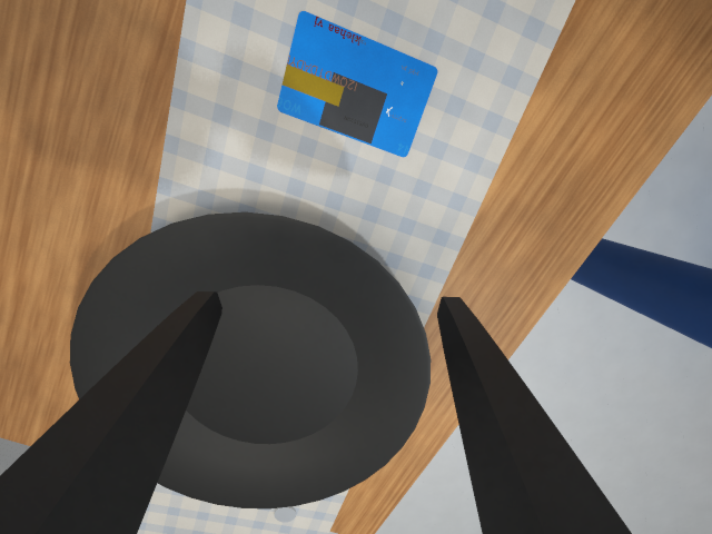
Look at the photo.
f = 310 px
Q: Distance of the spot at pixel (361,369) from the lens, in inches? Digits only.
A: 9.6
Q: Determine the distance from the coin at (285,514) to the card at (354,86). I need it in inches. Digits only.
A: 14.5
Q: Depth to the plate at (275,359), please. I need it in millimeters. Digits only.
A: 238
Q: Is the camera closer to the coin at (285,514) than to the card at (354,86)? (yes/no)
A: No.
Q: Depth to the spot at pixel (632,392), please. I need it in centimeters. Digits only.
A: 119.5
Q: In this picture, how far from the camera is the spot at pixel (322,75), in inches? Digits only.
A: 7.2
